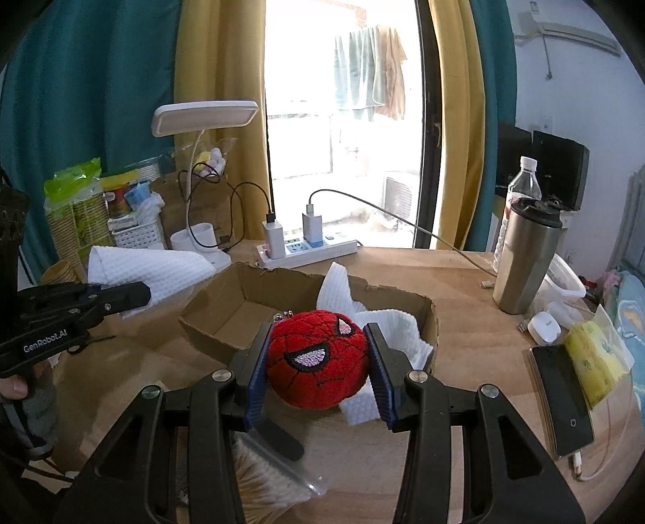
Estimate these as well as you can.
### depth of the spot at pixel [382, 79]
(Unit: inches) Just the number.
49.3

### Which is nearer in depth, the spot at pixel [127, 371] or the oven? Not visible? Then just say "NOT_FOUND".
NOT_FOUND

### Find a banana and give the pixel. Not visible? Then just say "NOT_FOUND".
NOT_FOUND

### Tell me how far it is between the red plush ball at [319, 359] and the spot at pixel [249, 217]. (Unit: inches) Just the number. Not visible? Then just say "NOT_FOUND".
21.8

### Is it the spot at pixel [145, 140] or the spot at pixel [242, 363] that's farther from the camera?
spot at pixel [145, 140]

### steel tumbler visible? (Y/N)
Y

